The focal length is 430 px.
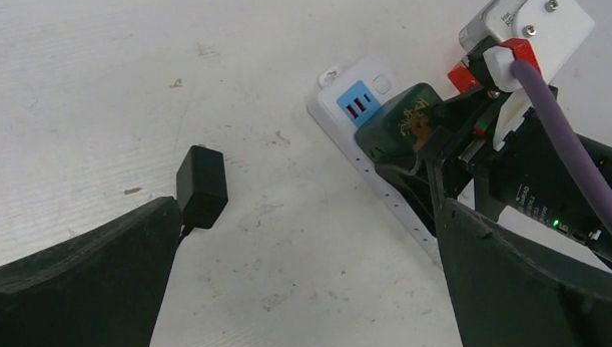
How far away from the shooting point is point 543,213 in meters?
0.240

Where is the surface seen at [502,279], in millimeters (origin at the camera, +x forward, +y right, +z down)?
(93, 43, 23)

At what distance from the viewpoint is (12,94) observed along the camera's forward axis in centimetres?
31.4

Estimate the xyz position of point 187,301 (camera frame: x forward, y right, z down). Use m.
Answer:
(0.335, -0.089, 0.096)

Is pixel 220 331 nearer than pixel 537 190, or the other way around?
pixel 537 190

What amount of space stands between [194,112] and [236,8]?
0.344ft

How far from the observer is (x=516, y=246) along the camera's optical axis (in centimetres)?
9.7

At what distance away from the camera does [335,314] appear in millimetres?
373

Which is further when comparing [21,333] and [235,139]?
[235,139]

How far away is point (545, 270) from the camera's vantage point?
8.3 cm

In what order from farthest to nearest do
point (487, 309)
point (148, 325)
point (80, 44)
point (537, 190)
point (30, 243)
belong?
point (80, 44) → point (30, 243) → point (537, 190) → point (148, 325) → point (487, 309)

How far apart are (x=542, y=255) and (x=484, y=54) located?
119 millimetres

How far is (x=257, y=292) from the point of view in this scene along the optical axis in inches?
13.90

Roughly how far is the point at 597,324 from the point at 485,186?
19.6 cm

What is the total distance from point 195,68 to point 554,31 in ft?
0.881

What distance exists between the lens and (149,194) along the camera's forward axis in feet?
1.103

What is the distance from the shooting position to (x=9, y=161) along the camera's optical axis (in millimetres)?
308

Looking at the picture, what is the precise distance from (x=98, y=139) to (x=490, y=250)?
1.005 ft

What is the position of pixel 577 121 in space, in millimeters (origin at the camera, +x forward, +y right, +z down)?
(512, 332, -63)

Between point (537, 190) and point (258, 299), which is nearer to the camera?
point (537, 190)

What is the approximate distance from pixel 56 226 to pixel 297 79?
0.224 m

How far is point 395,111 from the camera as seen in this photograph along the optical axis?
0.318m

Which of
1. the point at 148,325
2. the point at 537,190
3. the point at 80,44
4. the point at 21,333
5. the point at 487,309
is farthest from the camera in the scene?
the point at 80,44
